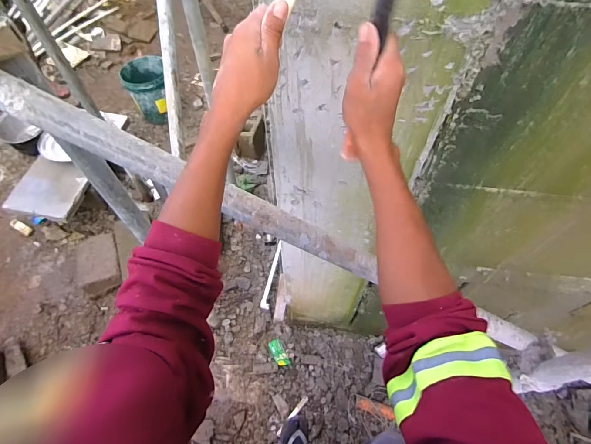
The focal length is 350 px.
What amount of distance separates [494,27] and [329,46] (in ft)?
0.728

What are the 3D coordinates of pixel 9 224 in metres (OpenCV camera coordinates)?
(-1.648, 0.015, 2.014)

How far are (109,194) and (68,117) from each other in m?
0.298

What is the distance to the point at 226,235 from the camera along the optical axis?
1975mm

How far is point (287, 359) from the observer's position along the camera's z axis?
1.690 m

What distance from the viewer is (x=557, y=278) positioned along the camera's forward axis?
3.350 feet

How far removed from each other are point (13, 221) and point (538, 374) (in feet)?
8.277

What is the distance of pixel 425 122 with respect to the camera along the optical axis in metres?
0.607

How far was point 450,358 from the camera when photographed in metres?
0.337

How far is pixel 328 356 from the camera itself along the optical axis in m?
1.713

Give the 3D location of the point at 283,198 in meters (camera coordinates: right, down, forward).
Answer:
(-0.029, -0.057, 0.851)

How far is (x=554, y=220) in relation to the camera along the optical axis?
31.02 inches

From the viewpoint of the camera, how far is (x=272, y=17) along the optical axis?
1.213 feet

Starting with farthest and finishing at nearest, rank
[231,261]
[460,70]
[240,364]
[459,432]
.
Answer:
[231,261]
[240,364]
[460,70]
[459,432]

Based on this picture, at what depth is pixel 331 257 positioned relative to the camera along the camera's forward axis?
615 millimetres

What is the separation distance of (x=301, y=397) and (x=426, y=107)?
1.447m

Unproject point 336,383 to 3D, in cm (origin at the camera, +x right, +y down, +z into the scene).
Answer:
(19.6, 76.9, 165.3)

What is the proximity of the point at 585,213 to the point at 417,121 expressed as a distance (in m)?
0.477

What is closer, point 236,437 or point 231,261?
point 236,437

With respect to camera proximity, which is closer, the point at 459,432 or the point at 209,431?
the point at 459,432

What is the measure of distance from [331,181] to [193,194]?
466 millimetres

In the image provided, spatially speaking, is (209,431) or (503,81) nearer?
(503,81)

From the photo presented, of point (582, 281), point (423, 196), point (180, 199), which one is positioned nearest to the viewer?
point (180, 199)
